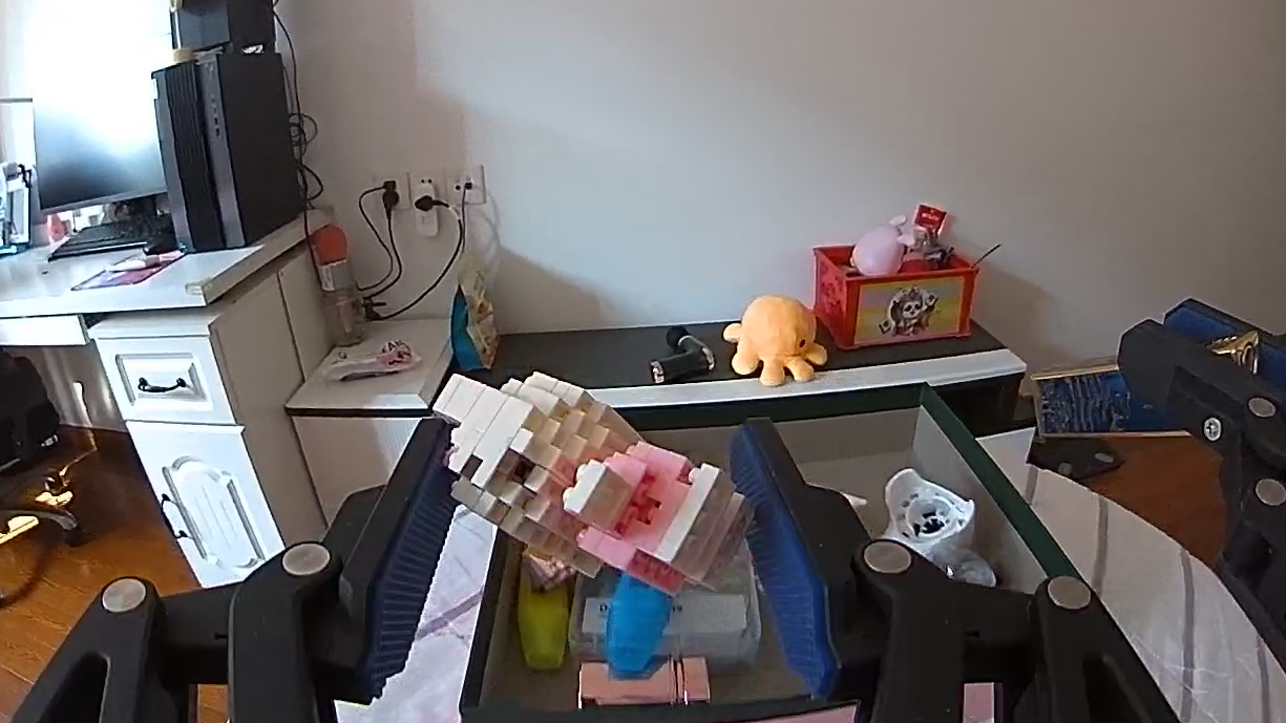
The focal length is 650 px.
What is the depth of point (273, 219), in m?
1.216
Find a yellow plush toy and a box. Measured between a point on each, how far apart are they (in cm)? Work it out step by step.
Yellow plush toy: pixel (776, 331), depth: about 118.4 cm
Box: pixel (916, 302), depth: about 124.9 cm
Difference across the image: about 34.5 cm
Depth difference = 124.9 - 118.4 = 6.5 cm
Distance = sqrt(difference across the image^2 + depth difference^2) = sqrt(34.5^2 + 6.5^2) = 35.1 cm
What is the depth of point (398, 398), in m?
1.136
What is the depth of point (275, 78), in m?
1.220
